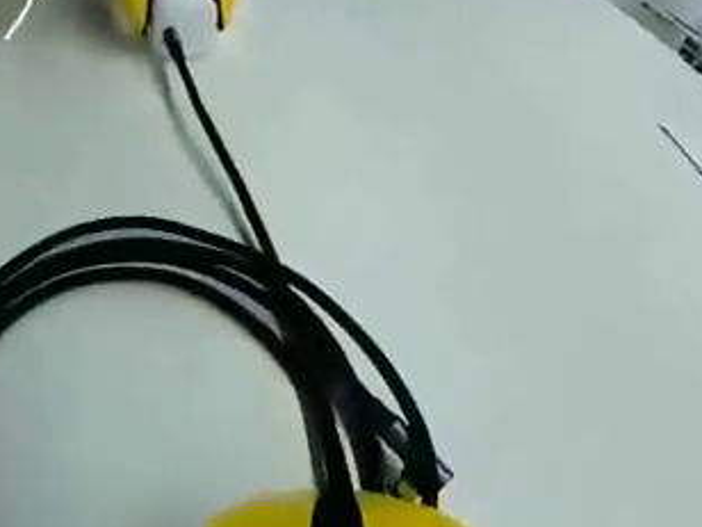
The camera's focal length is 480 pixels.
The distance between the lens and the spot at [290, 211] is 19.3 cm.
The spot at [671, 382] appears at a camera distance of 18.9 cm.
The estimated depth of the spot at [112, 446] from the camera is 11.7 cm.
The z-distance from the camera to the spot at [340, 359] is 15.3 cm.
